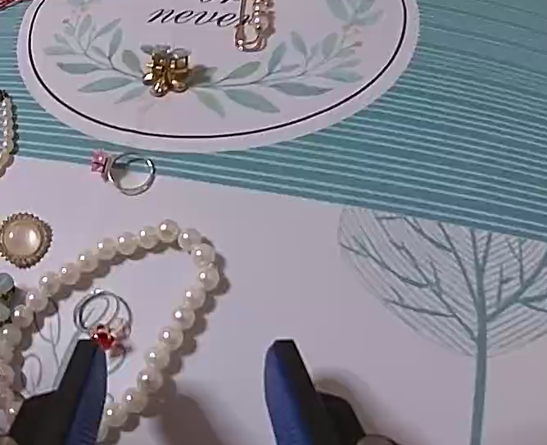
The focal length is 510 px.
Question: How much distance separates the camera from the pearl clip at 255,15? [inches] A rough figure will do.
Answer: About 9 in.

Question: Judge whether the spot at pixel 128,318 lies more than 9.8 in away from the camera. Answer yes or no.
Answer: No.

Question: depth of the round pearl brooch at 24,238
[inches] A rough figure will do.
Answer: About 7 in.

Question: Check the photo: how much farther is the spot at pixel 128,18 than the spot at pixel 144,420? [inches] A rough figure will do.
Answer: About 4 in.

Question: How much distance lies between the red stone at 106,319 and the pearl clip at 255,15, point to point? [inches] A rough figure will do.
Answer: About 6 in.

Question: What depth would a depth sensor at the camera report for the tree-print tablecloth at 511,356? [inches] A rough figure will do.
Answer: About 6 in.

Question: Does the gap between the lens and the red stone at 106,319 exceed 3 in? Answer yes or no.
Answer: Yes.

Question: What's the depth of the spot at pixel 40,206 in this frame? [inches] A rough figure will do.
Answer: About 7 in.

